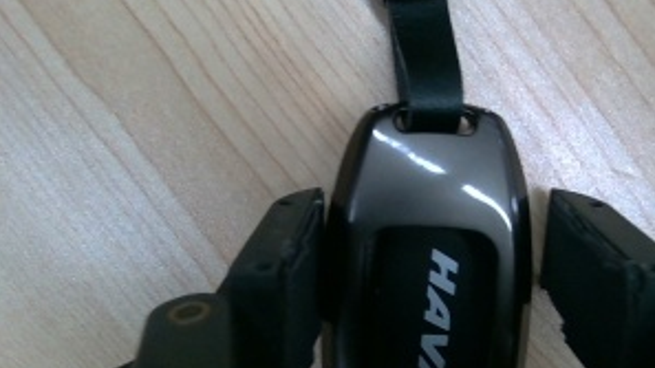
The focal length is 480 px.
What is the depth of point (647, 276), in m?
0.064
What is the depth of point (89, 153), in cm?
10.9
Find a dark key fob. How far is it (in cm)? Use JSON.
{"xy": [428, 225], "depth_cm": 7.9}
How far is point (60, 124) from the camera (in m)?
0.108
